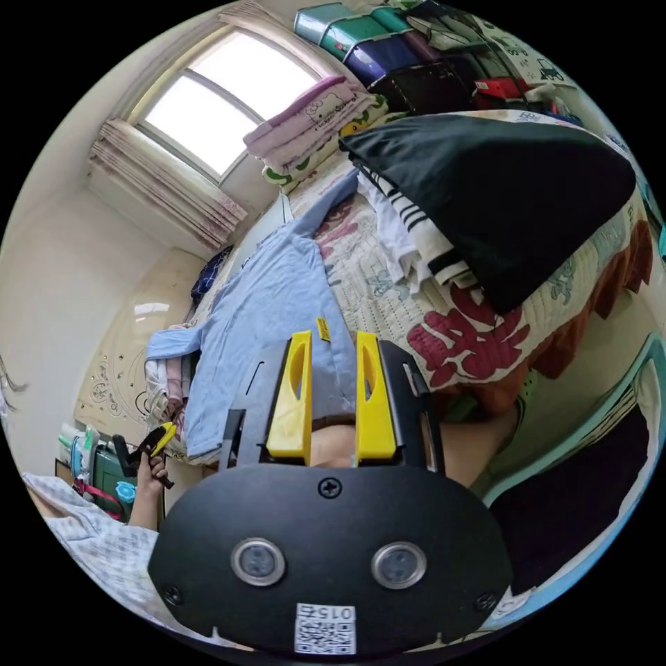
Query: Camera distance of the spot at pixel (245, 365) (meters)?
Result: It's 0.399 meters away.
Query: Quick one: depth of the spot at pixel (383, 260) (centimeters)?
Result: That's 30.6 centimeters.
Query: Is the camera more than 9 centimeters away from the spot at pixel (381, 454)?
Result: no
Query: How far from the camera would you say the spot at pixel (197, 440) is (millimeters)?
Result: It's roughly 419 millimeters from the lens.
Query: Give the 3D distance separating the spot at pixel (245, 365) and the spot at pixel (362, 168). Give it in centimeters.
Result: I'd say 52.5 centimeters.
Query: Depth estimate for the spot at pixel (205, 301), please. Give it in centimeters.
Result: 148.0 centimeters, roughly.
